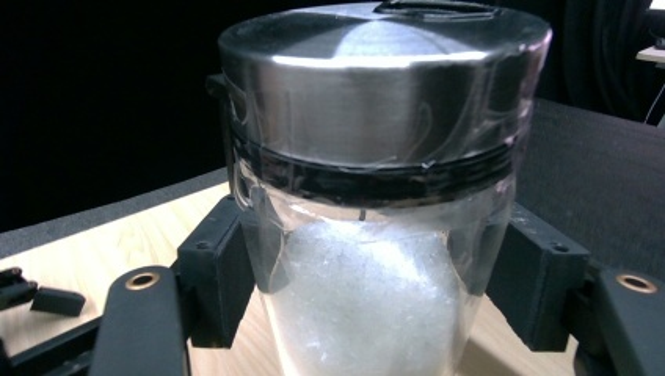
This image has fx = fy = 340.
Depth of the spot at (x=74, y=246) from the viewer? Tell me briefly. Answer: The camera depth at the spot at (x=74, y=246) is 40.4 cm.
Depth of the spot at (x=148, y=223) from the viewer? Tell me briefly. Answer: The camera depth at the spot at (x=148, y=223) is 44.5 cm.
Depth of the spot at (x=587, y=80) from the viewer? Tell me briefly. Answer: The camera depth at the spot at (x=587, y=80) is 165.3 cm.
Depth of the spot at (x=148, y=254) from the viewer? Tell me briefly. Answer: The camera depth at the spot at (x=148, y=254) is 39.6 cm.
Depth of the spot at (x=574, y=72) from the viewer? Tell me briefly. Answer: The camera depth at the spot at (x=574, y=72) is 165.3 cm.
